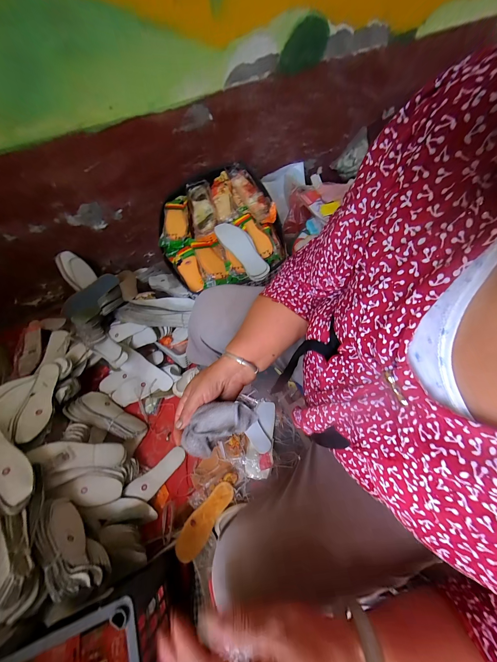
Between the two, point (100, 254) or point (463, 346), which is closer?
point (463, 346)

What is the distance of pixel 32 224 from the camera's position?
765mm

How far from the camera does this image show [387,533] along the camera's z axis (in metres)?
0.28

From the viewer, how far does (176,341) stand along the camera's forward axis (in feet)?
2.58

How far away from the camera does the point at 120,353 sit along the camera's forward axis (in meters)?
0.72

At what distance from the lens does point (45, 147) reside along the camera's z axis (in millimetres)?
647

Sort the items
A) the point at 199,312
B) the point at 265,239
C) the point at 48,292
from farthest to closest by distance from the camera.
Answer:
the point at 48,292
the point at 265,239
the point at 199,312

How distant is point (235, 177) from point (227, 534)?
0.91m

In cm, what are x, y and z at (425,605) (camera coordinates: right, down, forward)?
(16.9, 26.3, 22.4)

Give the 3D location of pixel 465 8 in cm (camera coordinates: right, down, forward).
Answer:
(90.7, -134.7, 97.9)

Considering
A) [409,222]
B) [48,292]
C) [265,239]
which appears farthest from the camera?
[48,292]

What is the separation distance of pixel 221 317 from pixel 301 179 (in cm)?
100.9

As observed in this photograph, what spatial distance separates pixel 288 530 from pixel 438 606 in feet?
0.48

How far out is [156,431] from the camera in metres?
0.75

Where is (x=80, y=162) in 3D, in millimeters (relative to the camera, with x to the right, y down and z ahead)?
(-513, -515, 716)

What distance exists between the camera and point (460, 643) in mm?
199

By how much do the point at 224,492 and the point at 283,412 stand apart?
0.921ft

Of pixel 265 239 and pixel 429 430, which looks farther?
pixel 265 239

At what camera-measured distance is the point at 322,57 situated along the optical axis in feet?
2.66

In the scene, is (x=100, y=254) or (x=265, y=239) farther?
(x=100, y=254)

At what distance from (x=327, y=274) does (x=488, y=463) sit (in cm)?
20.3

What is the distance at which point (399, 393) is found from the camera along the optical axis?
0.595 feet

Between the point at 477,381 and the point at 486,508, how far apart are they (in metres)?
0.09
